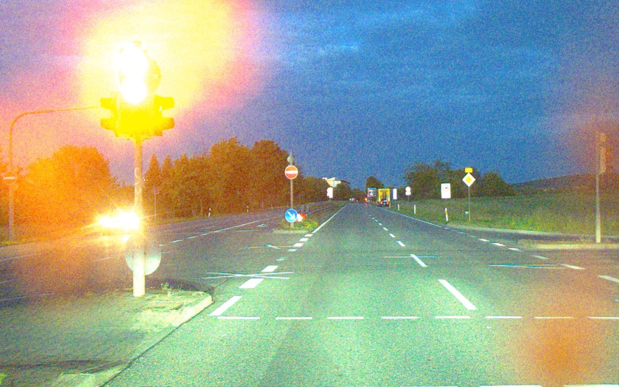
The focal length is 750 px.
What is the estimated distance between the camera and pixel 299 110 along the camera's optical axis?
35.1 meters

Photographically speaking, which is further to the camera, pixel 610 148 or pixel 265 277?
pixel 610 148

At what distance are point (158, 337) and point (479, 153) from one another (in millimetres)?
38888

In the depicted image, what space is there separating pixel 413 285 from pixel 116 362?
736cm

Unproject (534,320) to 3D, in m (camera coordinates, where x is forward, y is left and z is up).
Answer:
(9.51, -2.92, -1.56)

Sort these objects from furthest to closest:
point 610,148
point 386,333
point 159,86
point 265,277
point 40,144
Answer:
point 40,144 > point 610,148 > point 265,277 > point 159,86 > point 386,333

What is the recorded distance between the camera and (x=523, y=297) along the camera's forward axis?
11.8 meters

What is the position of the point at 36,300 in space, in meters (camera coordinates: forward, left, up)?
(12.08, 4.27, -1.60)

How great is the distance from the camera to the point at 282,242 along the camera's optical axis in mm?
27018

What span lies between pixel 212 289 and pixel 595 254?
1317 cm

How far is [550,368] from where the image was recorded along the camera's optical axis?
6761mm

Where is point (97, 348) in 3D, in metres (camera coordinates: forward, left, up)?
(7.78, 2.15, -1.51)

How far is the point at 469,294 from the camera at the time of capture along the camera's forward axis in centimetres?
1213

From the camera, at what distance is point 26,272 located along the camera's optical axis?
18.3 m

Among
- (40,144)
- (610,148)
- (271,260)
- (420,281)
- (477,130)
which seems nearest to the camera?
(420,281)

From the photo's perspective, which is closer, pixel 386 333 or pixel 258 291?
pixel 386 333

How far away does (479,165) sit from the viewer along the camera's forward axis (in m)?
45.3

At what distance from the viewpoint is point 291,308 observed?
10616 millimetres

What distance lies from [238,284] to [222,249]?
1066 centimetres

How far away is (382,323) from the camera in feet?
30.5

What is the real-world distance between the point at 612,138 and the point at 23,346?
73.3 ft

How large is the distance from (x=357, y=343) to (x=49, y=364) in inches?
121

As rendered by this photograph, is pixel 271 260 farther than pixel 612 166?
No
